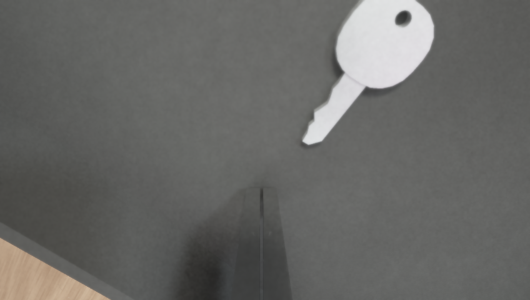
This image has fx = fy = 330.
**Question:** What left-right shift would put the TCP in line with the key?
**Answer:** right by 28 mm

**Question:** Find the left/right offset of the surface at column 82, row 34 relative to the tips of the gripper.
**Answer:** left by 45 mm

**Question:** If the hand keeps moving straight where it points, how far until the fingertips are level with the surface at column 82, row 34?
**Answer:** 5 mm

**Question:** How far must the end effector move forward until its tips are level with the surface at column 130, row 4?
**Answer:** 5 mm

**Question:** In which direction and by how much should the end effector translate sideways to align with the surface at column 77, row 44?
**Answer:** left by 47 mm

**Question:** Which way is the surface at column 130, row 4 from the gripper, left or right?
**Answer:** left

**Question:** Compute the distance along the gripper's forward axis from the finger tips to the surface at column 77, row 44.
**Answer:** 5 mm

